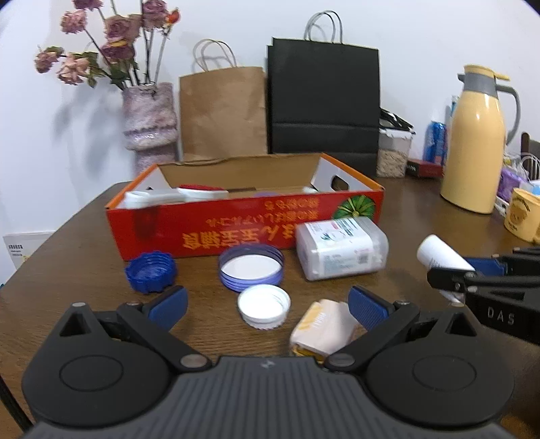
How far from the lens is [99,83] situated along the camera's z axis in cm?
50.1

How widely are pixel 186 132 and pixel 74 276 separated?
0.429 meters

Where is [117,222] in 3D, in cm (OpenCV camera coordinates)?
(-16.8, -0.3, 24.4)

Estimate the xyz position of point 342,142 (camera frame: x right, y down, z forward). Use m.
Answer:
(0.166, -0.186, 0.530)

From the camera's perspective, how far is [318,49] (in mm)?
443

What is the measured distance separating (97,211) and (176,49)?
0.439 metres

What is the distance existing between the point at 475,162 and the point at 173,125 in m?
0.653

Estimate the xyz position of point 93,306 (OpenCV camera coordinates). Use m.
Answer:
(-0.176, 0.082, 0.200)

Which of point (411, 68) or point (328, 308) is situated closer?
point (328, 308)

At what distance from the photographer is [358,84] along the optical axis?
475mm

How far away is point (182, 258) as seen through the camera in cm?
28.0

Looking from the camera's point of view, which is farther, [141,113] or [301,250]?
[141,113]

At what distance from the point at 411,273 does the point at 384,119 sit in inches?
17.09

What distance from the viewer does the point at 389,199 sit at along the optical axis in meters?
0.450

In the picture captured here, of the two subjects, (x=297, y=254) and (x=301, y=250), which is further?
(x=297, y=254)

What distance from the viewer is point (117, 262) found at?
27.2cm

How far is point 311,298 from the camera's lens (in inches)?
8.71

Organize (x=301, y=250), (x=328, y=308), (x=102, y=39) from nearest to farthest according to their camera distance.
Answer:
(x=328, y=308) → (x=301, y=250) → (x=102, y=39)

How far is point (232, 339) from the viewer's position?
181 mm

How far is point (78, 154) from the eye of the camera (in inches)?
22.78

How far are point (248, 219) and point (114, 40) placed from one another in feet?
1.411

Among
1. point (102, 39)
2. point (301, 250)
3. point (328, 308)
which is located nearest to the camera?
point (328, 308)

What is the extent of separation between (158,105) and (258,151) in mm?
250
